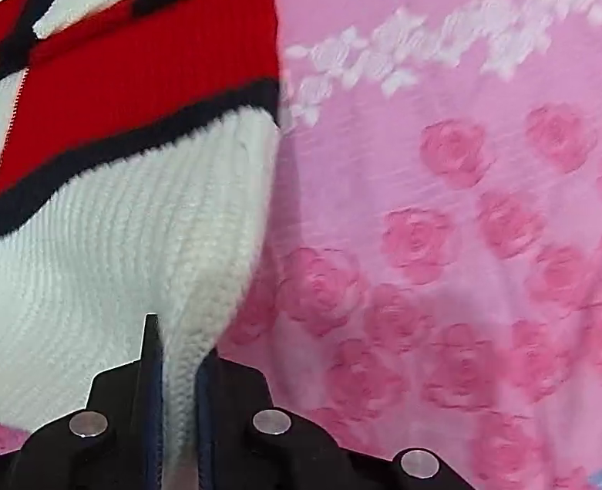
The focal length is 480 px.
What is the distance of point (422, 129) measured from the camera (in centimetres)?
23.5

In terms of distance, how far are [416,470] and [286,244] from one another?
6.34 inches

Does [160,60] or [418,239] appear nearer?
[418,239]

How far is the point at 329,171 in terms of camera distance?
0.239m

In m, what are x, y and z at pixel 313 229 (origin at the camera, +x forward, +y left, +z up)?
(0.227, -0.006, 0.007)

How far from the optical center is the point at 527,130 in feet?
0.722

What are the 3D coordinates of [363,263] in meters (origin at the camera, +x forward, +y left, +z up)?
(0.214, -0.028, -0.008)

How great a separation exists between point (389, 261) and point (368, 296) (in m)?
0.018

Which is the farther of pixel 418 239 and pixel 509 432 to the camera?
pixel 418 239

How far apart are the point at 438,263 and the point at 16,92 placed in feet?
1.082

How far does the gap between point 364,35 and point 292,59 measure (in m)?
0.047

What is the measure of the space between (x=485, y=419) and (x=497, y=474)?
2.4 centimetres

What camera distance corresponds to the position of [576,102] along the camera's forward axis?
0.715 feet

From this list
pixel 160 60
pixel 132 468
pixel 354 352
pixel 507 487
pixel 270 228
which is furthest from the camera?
pixel 160 60

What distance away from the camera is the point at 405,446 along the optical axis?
6.94 inches

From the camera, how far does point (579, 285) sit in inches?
7.26

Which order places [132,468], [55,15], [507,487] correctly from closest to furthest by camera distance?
[132,468], [507,487], [55,15]

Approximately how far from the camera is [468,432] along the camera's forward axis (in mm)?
172

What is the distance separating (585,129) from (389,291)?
135mm

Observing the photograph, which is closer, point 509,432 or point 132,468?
point 132,468

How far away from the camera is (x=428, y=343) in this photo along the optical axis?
193mm

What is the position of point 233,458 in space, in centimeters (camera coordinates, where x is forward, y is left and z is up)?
(7.5, 1.0, -3.6)

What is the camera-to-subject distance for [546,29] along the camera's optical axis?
0.788 ft
